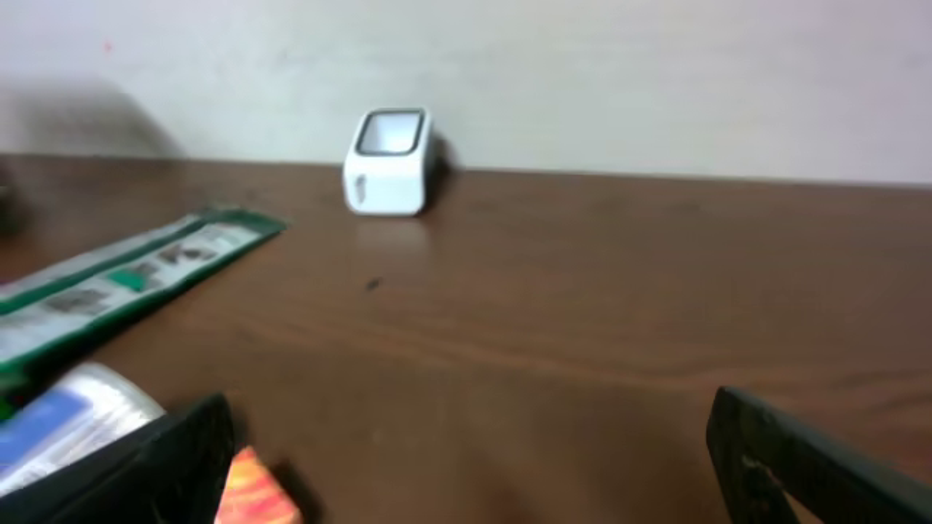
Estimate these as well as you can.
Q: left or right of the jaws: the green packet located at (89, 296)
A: left
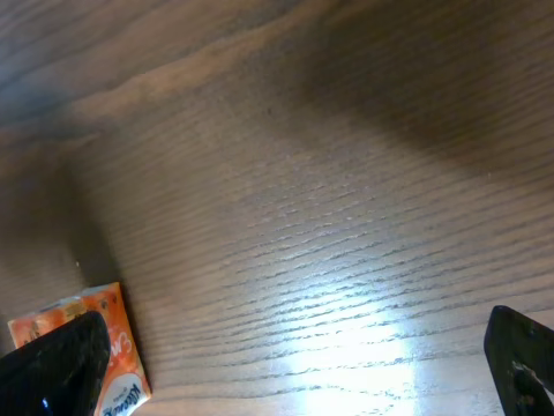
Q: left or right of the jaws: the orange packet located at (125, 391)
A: left
